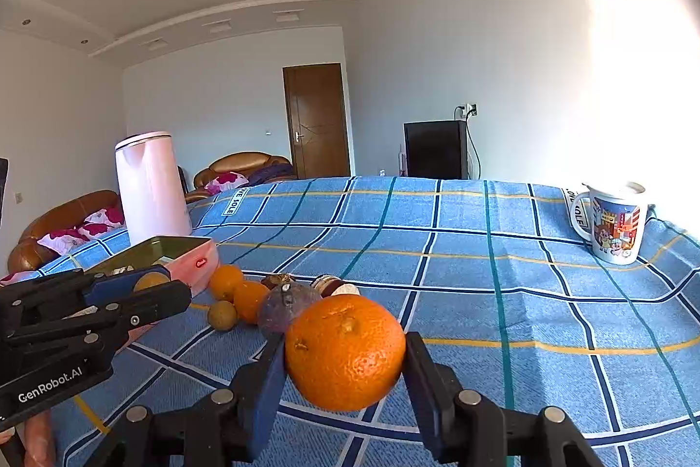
- Would a 4 in slot accommodate the large orange at (346, 344) widthwise?
- Yep
- Tell me the distance from the viewpoint to the large orange at (346, 344).
- ~3.8 in
